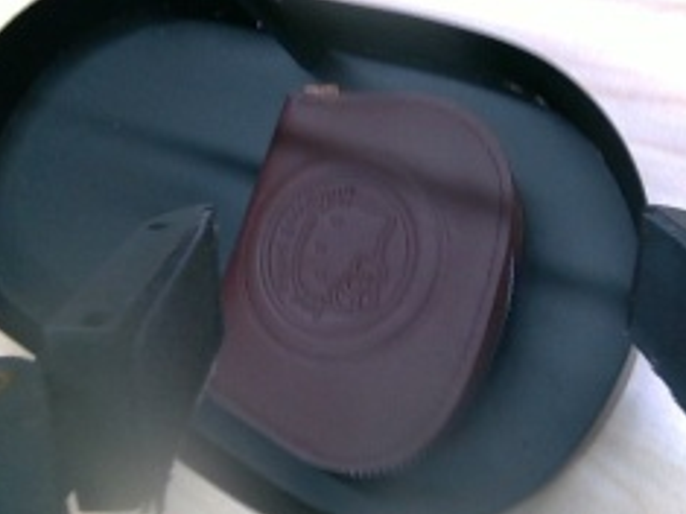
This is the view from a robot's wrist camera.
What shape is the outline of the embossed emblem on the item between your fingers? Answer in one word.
Circular

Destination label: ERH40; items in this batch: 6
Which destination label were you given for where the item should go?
The destination label is ERH40.

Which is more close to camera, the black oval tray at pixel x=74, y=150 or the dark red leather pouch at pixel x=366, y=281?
the dark red leather pouch

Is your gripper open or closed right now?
It is open.

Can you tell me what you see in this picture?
A dark red pouch with a rounded side lies in a dark, shallow tray on a pale surface, with dark gripper fingers at the left and right edges.

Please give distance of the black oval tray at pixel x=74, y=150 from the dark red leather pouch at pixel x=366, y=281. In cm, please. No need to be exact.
roughly 18 cm

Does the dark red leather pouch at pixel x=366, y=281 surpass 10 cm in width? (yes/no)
no

